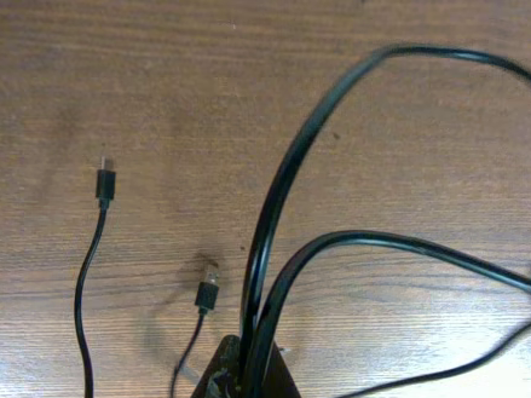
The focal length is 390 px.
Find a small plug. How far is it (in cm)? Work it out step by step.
Position in the image: (209, 283)
Endpoints: (202, 314), (214, 262)
Size in the image = √((214 - 202)² + (314 - 262)²) = 53 px
Physical size ≈ 3.7 cm
Distance = focal length × physical size / size in the image = 390 × 3.7 / 53 = 27.2 cm
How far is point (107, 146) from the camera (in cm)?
26.1
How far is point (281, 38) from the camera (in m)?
0.267
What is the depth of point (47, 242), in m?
0.261
